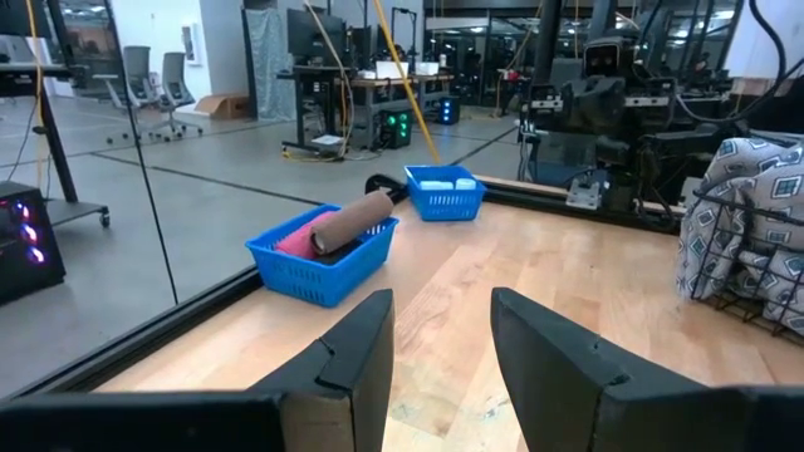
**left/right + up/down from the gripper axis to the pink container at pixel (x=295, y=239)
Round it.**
left by 13 cm, down by 11 cm

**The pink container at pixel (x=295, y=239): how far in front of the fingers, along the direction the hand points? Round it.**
33 cm

